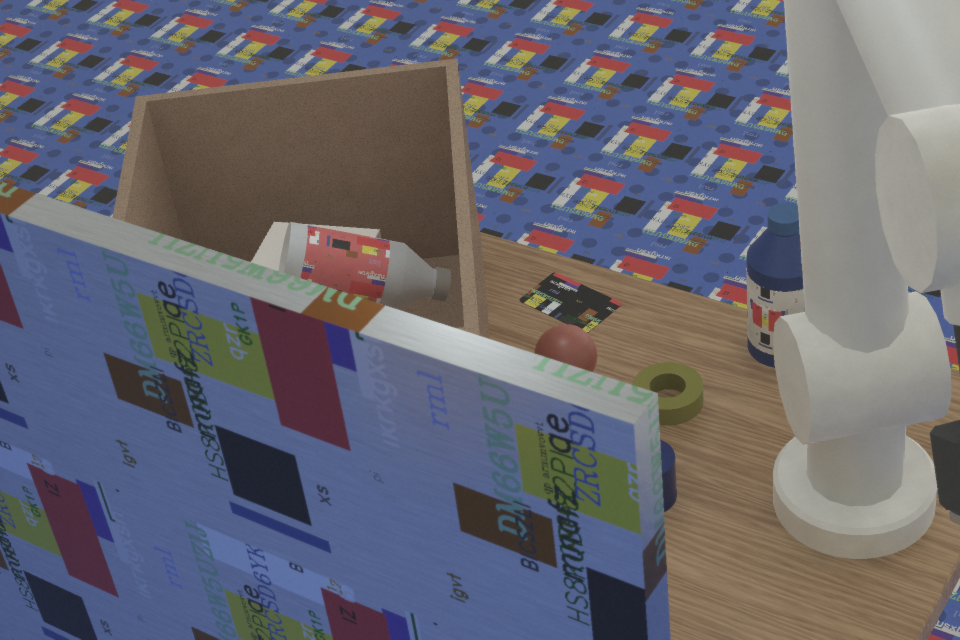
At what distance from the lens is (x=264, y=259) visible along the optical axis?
1.588 meters

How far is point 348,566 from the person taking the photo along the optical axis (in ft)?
2.797

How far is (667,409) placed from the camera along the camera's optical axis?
149.2 cm

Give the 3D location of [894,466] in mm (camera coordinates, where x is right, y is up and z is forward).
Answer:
(323, -114, 1345)

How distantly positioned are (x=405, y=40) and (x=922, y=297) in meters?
2.414

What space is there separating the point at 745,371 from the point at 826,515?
222 millimetres

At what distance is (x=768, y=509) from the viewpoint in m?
1.415

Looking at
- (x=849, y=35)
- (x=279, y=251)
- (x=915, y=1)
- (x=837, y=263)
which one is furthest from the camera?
(x=279, y=251)

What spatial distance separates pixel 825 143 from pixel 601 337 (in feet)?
1.440

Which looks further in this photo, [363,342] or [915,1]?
[915,1]

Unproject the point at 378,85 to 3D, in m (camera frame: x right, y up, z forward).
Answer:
(-0.094, 0.216, 1.592)

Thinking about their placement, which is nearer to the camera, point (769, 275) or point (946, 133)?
point (946, 133)

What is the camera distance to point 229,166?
164.0 centimetres

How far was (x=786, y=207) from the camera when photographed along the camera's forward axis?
1.481 m

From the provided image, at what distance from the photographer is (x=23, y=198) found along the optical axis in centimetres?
83.8

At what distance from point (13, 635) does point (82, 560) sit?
16.1cm

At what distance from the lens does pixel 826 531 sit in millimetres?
1350
